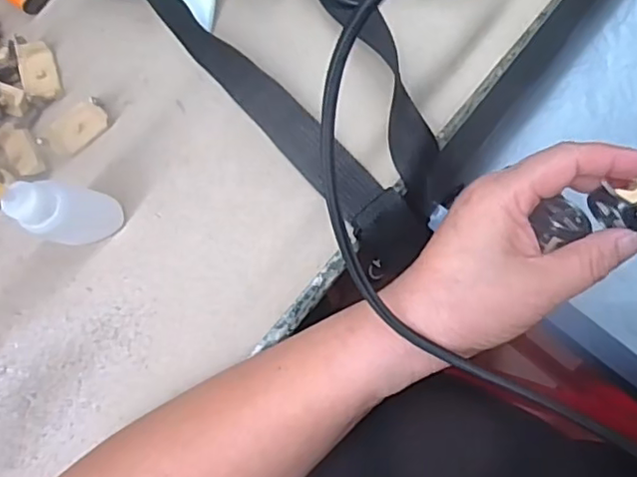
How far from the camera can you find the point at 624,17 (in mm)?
539

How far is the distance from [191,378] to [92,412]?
53mm

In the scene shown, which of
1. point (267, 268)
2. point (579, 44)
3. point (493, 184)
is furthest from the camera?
point (579, 44)

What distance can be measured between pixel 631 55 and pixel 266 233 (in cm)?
42.1

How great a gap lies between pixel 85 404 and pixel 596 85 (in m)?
0.489

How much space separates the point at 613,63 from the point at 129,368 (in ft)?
1.593

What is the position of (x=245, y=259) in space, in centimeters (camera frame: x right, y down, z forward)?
(-3.6, 1.0, 30.7)

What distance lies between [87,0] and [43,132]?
0.251ft

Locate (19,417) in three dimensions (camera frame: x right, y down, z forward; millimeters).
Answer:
(-149, 89, 319)

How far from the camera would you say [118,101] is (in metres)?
0.326

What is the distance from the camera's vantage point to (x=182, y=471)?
9.85 inches

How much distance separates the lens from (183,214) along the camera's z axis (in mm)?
315

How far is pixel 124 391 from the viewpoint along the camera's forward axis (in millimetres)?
309

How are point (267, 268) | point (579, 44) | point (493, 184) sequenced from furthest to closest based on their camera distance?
point (579, 44), point (267, 268), point (493, 184)

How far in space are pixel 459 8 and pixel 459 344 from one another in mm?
169

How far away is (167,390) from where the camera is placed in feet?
1.001

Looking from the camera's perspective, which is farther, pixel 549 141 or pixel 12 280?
pixel 549 141

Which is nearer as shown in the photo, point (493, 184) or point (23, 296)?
point (493, 184)

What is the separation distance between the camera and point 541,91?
0.544 meters

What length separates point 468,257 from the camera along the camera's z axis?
25.4 cm

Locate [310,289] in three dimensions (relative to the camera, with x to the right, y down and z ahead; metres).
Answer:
(-0.004, 0.025, 0.304)

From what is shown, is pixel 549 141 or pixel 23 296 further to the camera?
pixel 549 141

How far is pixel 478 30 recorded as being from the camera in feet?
0.985
